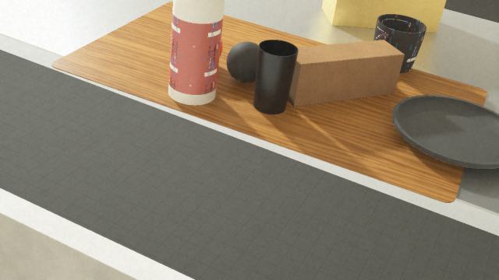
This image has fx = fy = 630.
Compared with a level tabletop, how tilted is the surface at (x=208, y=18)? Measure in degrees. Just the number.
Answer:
90
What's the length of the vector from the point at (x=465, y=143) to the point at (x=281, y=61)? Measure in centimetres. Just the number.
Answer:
26
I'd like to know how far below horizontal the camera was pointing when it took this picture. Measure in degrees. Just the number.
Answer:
32
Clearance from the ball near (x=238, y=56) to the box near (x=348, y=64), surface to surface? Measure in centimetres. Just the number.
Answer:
2
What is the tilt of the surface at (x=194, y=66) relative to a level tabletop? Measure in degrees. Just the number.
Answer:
90
